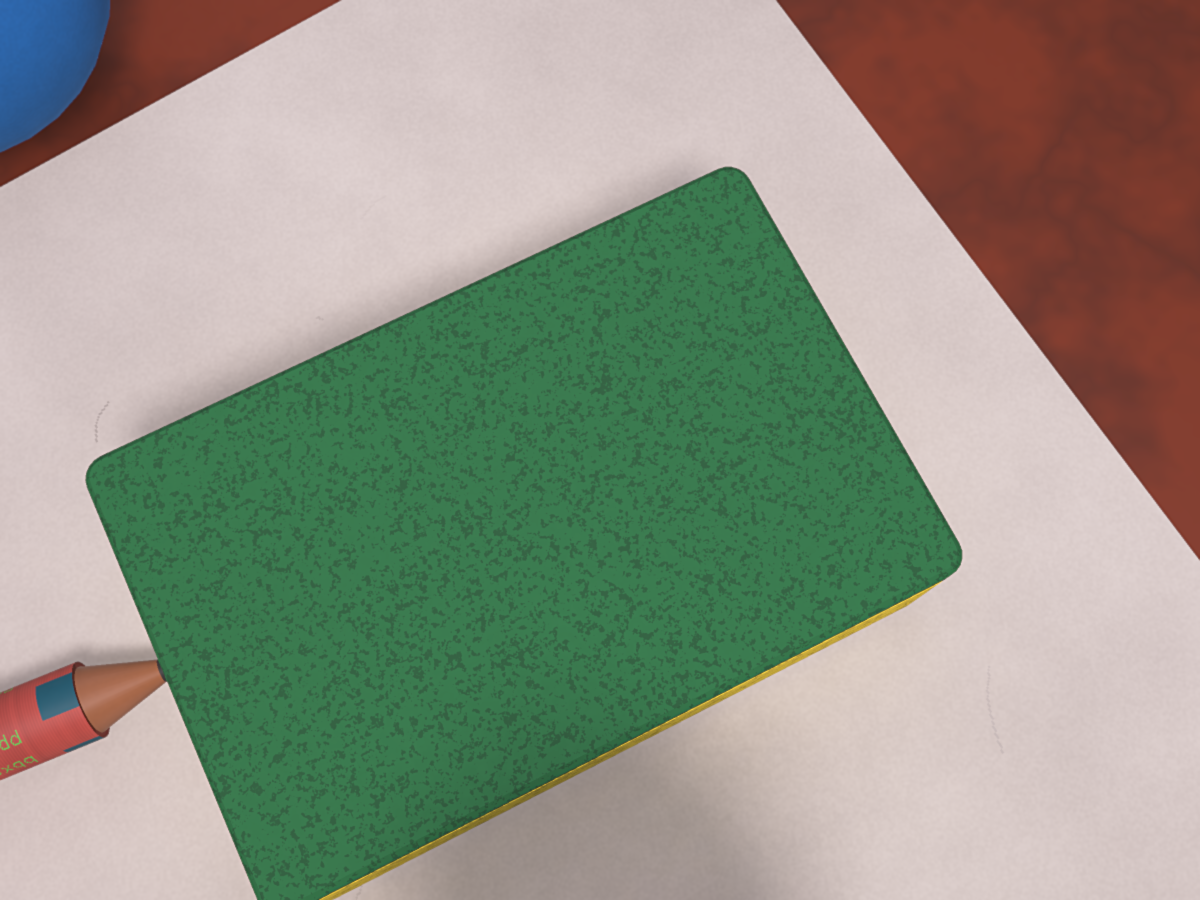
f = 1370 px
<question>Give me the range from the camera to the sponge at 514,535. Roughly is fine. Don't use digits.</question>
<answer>twenty centimetres</answer>
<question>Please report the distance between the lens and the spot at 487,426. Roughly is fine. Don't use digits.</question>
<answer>twenty-one centimetres</answer>
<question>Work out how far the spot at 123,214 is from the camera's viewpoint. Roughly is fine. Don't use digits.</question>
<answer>twenty-five centimetres</answer>
